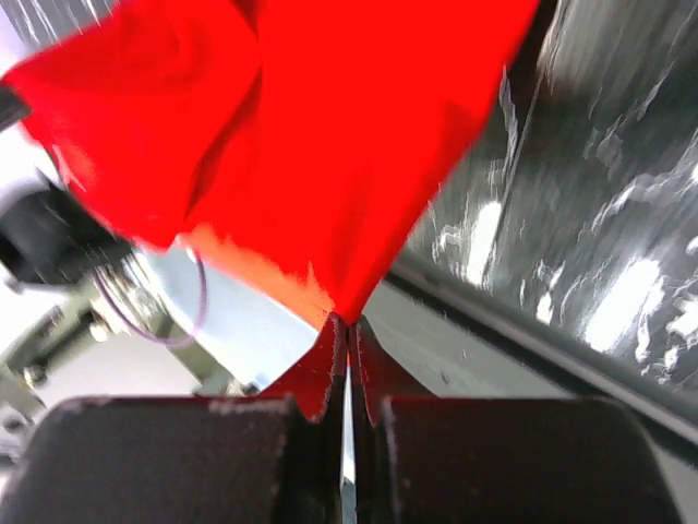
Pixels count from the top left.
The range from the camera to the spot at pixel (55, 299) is 37 cm.
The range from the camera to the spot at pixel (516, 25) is 13 cm.
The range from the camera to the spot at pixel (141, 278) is 91 cm.
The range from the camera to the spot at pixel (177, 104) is 20 cm.
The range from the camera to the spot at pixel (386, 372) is 9 cm.
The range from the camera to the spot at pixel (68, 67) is 21 cm.
